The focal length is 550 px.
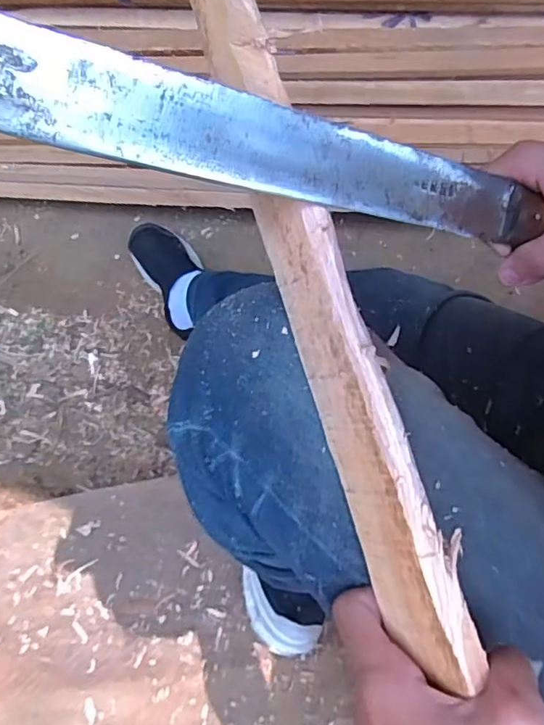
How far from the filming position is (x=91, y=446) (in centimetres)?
102.2

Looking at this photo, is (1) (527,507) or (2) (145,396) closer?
(1) (527,507)

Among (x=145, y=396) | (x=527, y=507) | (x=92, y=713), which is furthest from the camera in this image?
(x=145, y=396)

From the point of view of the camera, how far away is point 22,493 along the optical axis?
0.938 meters

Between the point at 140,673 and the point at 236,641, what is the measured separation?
0.110 metres

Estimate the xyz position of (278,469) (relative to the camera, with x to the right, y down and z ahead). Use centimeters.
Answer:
(0.5, 4.9, 31.9)

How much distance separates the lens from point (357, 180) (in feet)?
0.830

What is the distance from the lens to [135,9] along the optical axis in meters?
0.796

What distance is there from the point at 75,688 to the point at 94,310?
1.908 ft

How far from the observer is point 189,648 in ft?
2.377

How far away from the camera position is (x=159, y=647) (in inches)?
28.64

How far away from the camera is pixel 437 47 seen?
0.691 meters

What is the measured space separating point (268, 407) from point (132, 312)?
795 mm

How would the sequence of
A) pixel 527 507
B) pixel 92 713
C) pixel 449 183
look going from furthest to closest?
pixel 92 713, pixel 527 507, pixel 449 183

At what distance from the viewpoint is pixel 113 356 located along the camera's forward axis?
1.060m

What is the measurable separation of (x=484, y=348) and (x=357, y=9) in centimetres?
54.4

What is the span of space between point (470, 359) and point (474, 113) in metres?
0.403

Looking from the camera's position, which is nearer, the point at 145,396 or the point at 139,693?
the point at 139,693

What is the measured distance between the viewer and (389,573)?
0.297m

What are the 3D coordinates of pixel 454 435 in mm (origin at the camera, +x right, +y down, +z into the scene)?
(106, 34, 331)

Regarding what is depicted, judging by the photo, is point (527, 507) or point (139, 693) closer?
point (527, 507)

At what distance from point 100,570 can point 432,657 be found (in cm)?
56.8

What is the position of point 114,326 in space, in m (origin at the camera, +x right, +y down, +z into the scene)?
(-0.295, -0.091, 1.059)
